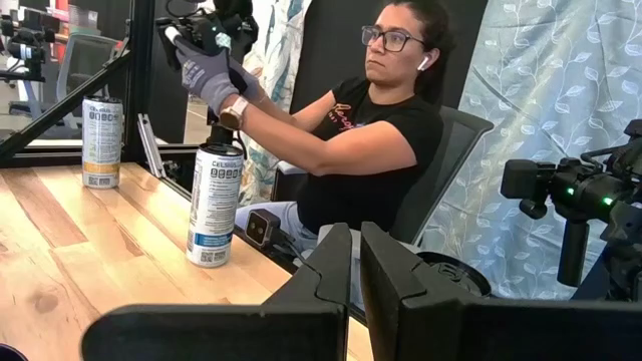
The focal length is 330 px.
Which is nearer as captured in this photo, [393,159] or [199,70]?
[199,70]

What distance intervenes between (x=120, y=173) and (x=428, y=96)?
0.668m

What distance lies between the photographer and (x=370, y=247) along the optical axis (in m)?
0.085

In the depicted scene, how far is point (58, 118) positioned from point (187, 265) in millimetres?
439

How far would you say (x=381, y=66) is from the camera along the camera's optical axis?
26.61 inches

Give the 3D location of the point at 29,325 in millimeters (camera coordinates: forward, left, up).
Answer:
(293, 267, -129)

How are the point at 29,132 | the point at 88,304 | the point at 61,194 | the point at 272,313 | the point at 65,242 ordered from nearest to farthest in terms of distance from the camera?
the point at 272,313 → the point at 88,304 → the point at 65,242 → the point at 61,194 → the point at 29,132

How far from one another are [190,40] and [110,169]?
29.2cm

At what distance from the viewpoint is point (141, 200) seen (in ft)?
1.864

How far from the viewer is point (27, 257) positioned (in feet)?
1.228

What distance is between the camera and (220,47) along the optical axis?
449 millimetres

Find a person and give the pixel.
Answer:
(371, 131)

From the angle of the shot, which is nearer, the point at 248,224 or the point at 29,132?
the point at 248,224

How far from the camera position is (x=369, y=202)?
2.401 ft

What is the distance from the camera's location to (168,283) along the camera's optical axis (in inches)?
15.20

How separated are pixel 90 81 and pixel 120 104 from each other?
0.145 m

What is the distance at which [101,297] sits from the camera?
343mm

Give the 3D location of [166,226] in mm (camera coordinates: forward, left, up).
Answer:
(507, 247, -67)
